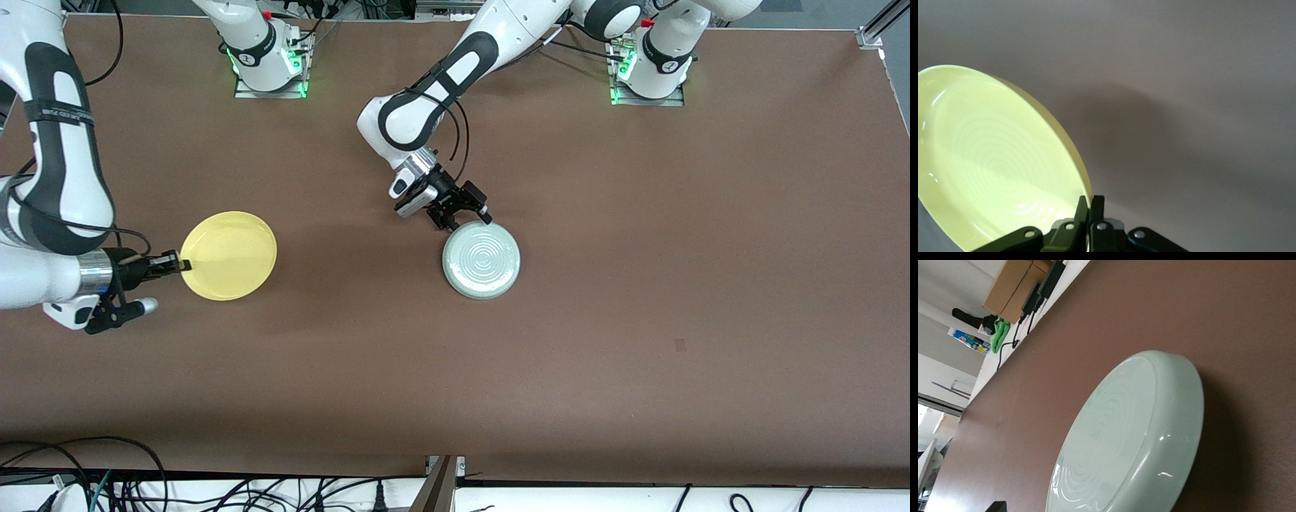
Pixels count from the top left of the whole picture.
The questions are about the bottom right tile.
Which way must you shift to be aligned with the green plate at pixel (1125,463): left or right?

Right.

